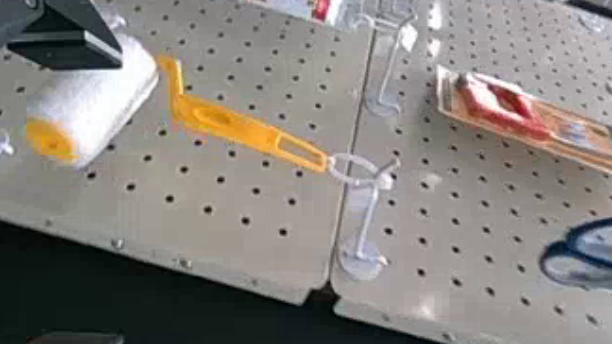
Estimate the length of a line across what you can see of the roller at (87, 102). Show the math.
Actual size ≈ 8.2 cm
Edge pixels: (37, 153), (143, 47)
Size in pixels = sqrt((143 - 37)^2 + (153 - 47)^2) = 150 px
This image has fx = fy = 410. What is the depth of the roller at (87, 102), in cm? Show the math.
Depth = focal length * actual size / size in pixels = 410 * 8.2 / 150 = 22.4 cm
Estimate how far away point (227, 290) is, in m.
0.309
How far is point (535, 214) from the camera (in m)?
0.377
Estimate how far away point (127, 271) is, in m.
0.304
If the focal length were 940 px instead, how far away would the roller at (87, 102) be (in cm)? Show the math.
Depth = focal length * actual size / size in pixels = 940 * 8.2 / 150 = 51.4 cm
